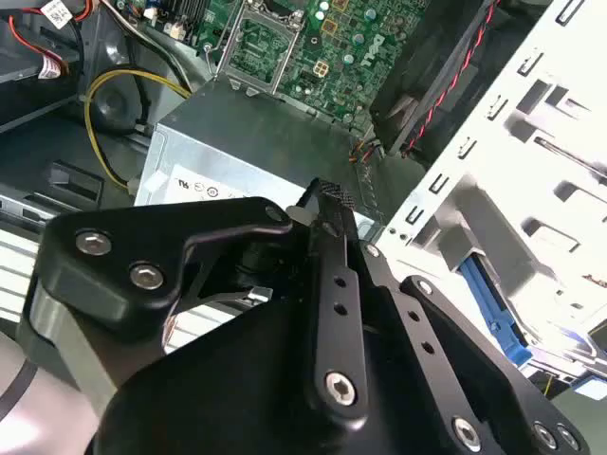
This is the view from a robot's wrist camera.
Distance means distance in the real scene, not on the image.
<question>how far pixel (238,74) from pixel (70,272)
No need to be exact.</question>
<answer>26cm</answer>
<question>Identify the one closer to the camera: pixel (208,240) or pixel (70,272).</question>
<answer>pixel (70,272)</answer>
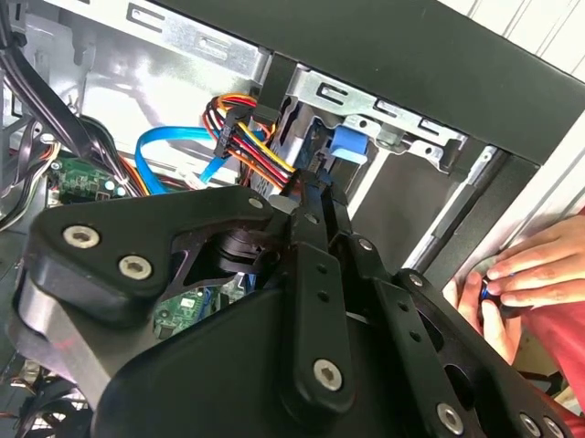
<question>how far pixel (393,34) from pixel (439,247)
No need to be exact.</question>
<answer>11cm</answer>
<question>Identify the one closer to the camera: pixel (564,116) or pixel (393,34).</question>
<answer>pixel (393,34)</answer>
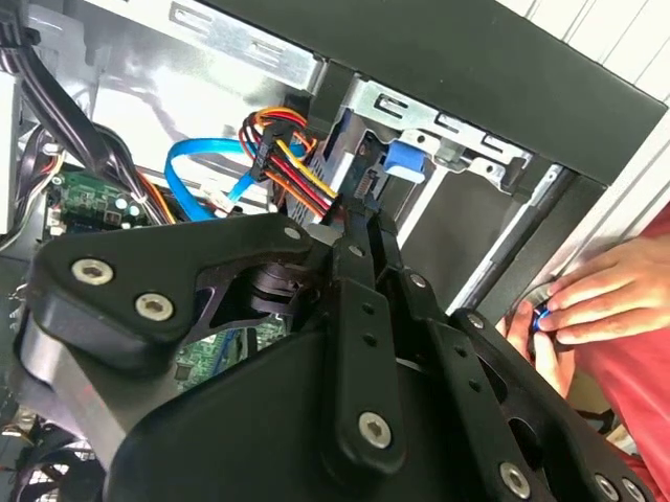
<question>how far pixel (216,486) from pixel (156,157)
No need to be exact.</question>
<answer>30cm</answer>
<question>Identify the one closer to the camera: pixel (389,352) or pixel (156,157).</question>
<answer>pixel (389,352)</answer>
